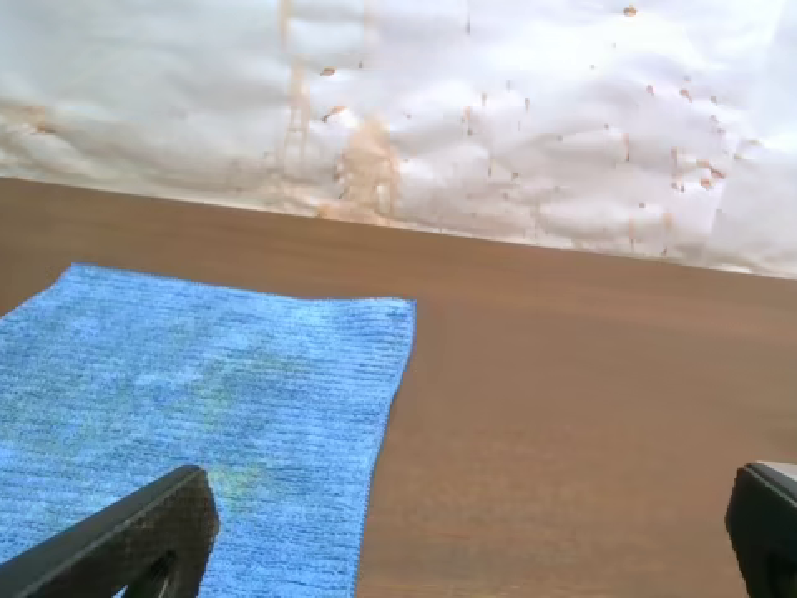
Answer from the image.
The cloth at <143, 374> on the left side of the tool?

Yes.

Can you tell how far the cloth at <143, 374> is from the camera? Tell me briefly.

Around 0.360 metres.

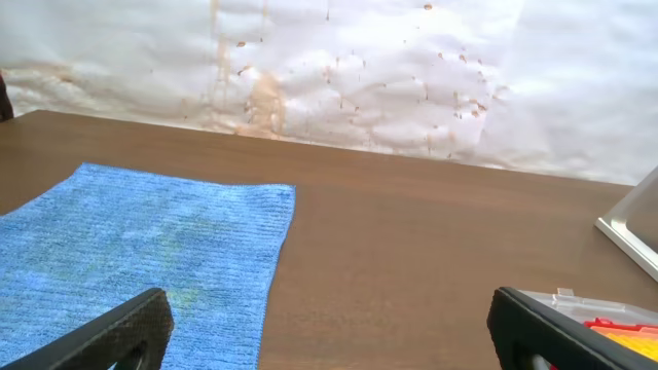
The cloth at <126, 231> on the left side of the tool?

Yes.

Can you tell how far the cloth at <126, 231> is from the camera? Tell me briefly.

Around 0.360 metres.

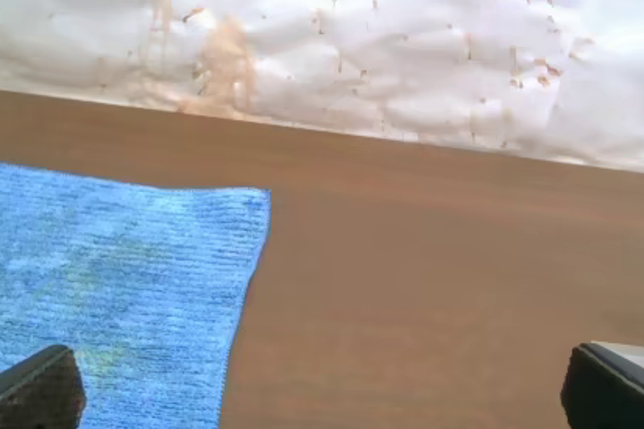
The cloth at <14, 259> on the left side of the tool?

Yes.

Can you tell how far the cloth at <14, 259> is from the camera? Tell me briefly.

Around 0.360 metres.

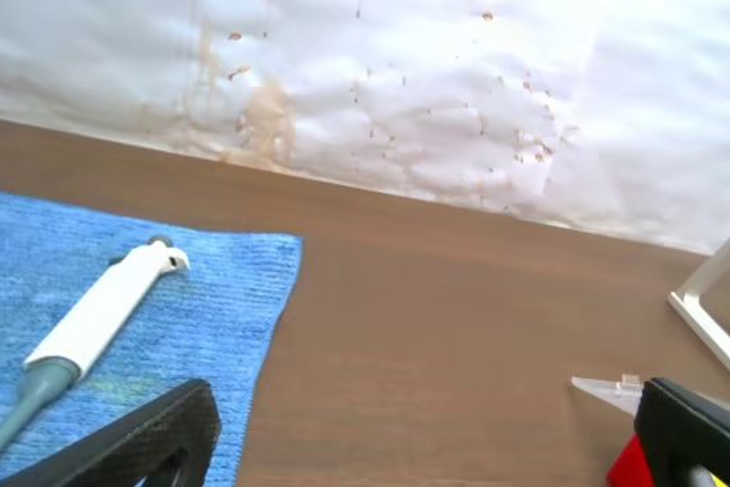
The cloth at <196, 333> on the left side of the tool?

Yes.

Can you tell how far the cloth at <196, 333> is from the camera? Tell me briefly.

Around 0.320 metres.

